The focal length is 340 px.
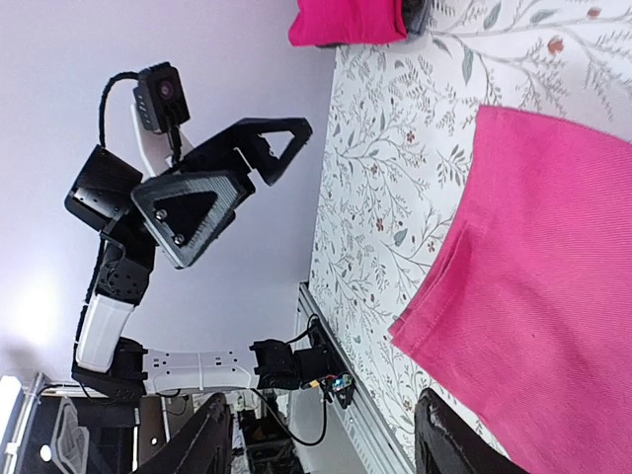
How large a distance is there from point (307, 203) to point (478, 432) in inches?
20.64

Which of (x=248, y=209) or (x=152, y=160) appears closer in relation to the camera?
(x=152, y=160)

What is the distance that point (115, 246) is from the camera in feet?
1.024

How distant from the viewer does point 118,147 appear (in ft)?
1.726

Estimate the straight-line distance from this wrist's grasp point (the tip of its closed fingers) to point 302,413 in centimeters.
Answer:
83.6

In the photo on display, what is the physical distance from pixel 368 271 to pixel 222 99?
395 mm

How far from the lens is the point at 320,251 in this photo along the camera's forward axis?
66.2 centimetres

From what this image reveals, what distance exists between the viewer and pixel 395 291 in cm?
40.9

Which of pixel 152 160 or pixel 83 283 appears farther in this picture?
pixel 83 283

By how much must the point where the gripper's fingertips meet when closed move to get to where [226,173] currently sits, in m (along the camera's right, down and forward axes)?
(-0.056, -0.089, 0.101)

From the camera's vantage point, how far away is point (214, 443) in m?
0.076

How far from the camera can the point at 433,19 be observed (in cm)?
29.9

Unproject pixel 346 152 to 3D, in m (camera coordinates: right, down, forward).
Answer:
(0.045, -0.132, 0.528)

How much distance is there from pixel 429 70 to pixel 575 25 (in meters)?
0.179

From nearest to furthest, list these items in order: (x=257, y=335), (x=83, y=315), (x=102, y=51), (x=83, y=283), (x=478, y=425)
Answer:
1. (x=478, y=425)
2. (x=83, y=315)
3. (x=102, y=51)
4. (x=83, y=283)
5. (x=257, y=335)

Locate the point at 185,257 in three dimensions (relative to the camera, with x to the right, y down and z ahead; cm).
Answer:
(-9.4, 1.6, 22.5)

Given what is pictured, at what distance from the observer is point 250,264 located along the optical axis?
71.7 cm

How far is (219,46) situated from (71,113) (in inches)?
11.72

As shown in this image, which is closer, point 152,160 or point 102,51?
point 152,160

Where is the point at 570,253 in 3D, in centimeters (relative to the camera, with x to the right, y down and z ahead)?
(15.6, 1.1, 16.7)

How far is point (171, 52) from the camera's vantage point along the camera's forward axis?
19.52 inches

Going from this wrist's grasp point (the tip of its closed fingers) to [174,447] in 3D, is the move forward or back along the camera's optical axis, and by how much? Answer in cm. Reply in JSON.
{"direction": "back", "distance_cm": 3.1}

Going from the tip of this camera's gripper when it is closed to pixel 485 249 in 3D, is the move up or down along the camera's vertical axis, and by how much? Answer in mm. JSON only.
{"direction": "up", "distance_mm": 42}

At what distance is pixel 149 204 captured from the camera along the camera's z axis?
0.210 m

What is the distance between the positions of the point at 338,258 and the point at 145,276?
1.084 feet

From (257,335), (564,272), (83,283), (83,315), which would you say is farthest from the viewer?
(257,335)

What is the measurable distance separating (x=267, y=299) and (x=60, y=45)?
696 millimetres
